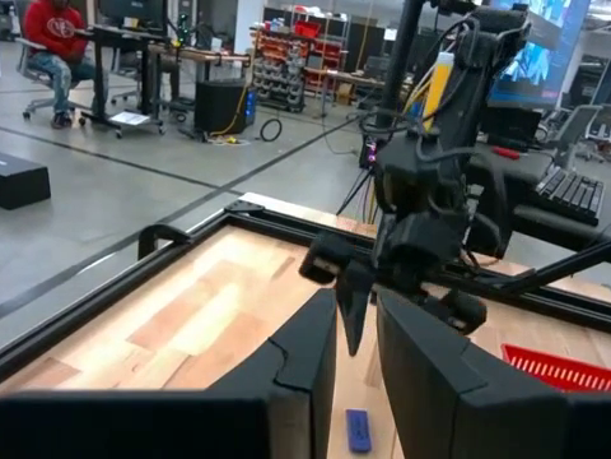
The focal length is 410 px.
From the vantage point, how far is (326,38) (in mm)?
4403

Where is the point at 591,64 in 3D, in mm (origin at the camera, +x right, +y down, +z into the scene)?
(2966, -1712, 4154)

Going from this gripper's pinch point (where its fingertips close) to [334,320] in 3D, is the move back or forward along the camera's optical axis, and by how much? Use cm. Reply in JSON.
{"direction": "back", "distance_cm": 2.2}

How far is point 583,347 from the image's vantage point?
579 mm

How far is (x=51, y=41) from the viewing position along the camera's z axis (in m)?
3.621

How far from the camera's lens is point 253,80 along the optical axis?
15.943ft

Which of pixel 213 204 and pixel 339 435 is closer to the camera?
pixel 339 435

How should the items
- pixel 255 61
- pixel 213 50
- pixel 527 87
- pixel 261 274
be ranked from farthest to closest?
1. pixel 255 61
2. pixel 213 50
3. pixel 527 87
4. pixel 261 274

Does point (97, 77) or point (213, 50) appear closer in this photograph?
point (97, 77)

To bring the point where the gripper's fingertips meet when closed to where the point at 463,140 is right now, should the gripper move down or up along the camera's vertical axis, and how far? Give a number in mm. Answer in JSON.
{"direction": "up", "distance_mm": 128}

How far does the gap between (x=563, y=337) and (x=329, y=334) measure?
2.153 feet

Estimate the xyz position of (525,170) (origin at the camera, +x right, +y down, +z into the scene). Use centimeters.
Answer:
(52.3, -14.1, 96.1)

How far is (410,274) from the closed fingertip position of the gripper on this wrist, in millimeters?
307

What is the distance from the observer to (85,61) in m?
3.888

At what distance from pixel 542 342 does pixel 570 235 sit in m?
0.421

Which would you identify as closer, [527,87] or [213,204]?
[527,87]

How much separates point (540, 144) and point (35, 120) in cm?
444.4

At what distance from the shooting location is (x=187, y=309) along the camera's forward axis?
52.8cm

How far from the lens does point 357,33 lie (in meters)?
4.341

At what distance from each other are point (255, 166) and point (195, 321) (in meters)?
3.387

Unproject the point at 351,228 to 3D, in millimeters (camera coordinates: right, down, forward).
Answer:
(93, -1, 823)

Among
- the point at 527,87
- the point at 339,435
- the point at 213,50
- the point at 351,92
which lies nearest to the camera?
the point at 339,435

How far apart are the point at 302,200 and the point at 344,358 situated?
270.0 centimetres

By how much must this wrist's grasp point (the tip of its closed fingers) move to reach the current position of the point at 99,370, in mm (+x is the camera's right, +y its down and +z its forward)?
(-220, 121, 308)

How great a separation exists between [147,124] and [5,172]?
195.8 cm

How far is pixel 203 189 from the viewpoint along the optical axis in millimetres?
3166

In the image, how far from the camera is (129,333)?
471 millimetres
